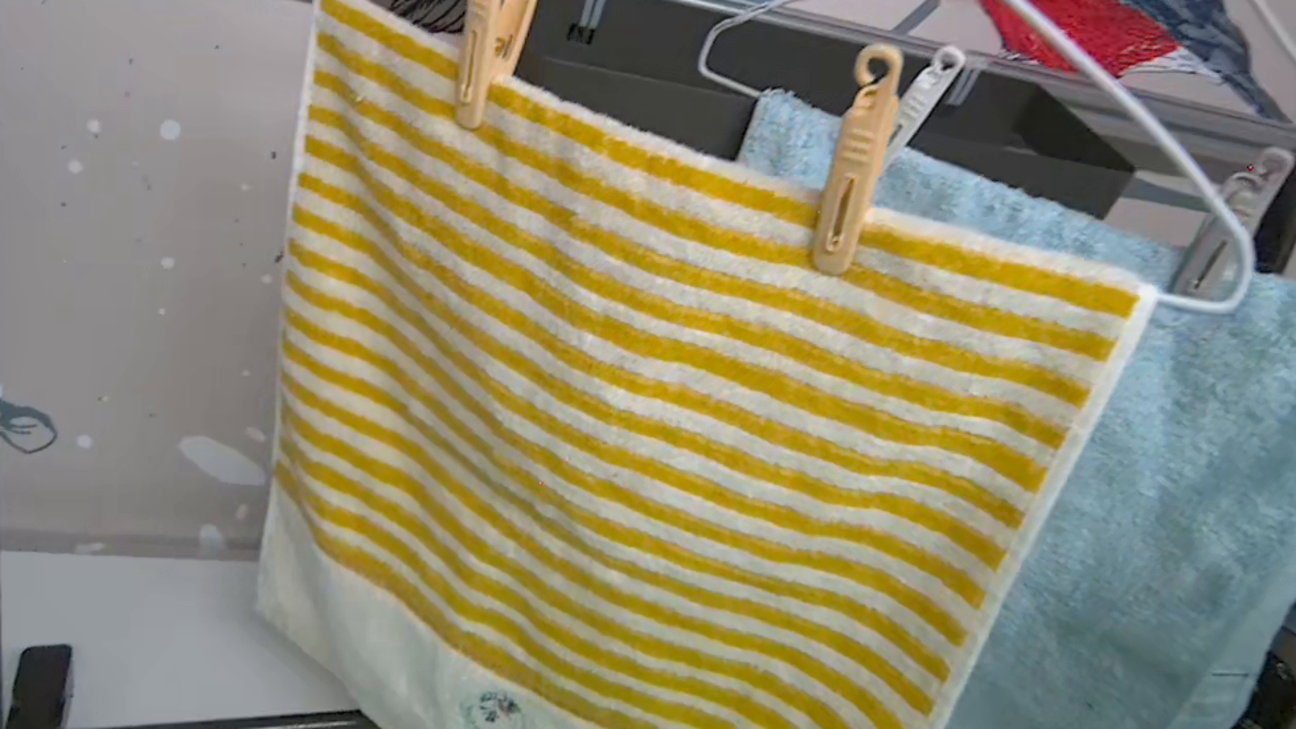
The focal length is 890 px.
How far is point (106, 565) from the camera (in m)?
0.611
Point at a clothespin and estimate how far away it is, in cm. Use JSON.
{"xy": [868, 123], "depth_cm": 27.5}
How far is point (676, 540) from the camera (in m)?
0.355
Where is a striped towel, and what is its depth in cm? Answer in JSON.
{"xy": [665, 482], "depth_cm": 34.9}
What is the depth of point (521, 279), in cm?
35.9
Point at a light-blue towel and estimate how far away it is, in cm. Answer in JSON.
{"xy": [1264, 400], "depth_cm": 39.9}
